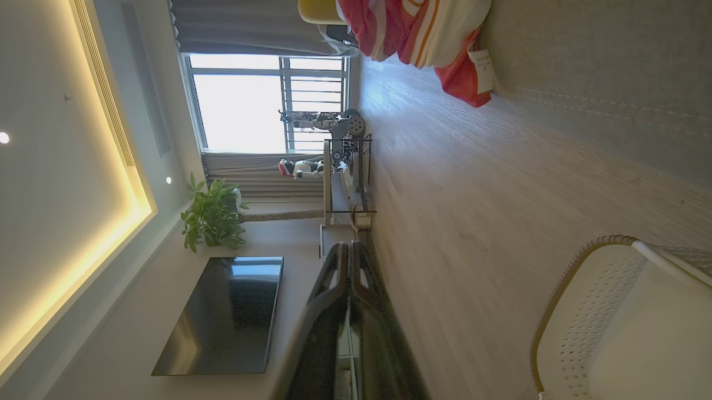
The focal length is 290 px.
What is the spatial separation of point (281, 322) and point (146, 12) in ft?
12.909

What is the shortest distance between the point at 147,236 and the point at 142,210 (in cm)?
32.3

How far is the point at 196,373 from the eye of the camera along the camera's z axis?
1981 millimetres

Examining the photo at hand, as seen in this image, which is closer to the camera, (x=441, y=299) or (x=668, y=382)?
(x=668, y=382)

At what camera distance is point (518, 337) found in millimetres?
708

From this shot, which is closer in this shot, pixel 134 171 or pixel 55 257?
pixel 55 257

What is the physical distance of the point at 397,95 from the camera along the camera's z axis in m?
1.829

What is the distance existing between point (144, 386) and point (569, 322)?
271.6 centimetres

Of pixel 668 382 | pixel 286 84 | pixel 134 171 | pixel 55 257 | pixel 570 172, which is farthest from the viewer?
pixel 286 84

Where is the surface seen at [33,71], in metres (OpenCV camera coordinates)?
(-2.689, -1.080, 2.233)

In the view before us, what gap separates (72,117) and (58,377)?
224.2 centimetres

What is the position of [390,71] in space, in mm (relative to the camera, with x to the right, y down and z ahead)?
(236, -895, 2046)

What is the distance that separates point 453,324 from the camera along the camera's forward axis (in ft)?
3.557

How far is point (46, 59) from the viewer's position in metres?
2.347

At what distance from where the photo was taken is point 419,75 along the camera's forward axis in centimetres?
141.8

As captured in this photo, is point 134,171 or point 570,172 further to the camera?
point 134,171

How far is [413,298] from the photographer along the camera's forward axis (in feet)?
5.188

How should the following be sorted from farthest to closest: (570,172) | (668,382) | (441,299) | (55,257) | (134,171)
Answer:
(134,171) → (55,257) → (441,299) → (570,172) → (668,382)

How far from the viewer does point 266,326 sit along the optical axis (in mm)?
2249

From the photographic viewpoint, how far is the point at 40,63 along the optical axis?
2.290 metres

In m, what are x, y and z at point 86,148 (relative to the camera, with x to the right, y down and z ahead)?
(-2.647, -0.508, 2.719)

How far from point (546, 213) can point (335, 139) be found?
2.791 meters

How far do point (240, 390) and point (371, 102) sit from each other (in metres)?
2.639
